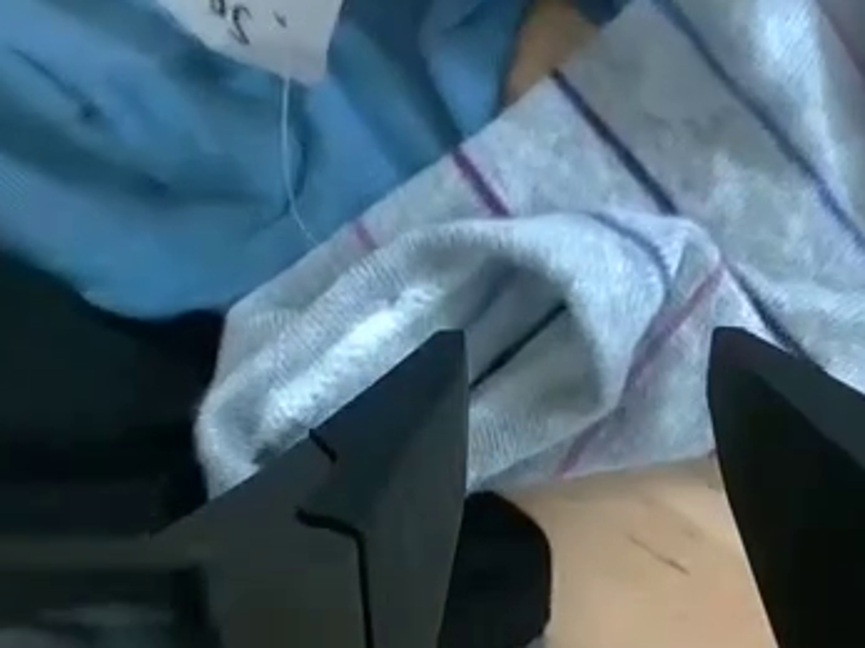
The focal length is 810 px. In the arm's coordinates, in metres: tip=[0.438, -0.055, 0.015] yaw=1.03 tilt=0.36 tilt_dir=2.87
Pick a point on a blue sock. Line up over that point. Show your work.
Blue sock: at (88, 123)
Spot straight below the gripper: (601, 352)
Gap right in the image ≈ -0.083 m
Gap up in the image ≈ 0.034 m
Image right, in the arm's axes = (cos(yaw), sin(yaw)) = (cos(1.03), sin(1.03)) = (0.515, 0.857)
Image up, in the arm's axes = (-sin(yaw), cos(yaw)) = (-0.857, 0.515)
Move = gap right × image right + gap up × image up = -0.083 × (0.515, 0.857) + 0.034 × (-0.857, 0.515) = (-0.072, -0.054) m
Target = tip + move = (0.438, -0.055) + (-0.072, -0.054) = (0.366, -0.109) m
Length of the move = √((-0.072)² + (-0.054)²) = 0.090 m
Already lined up (within 0.02 m)? 0.090 ≥ 0.02, so no
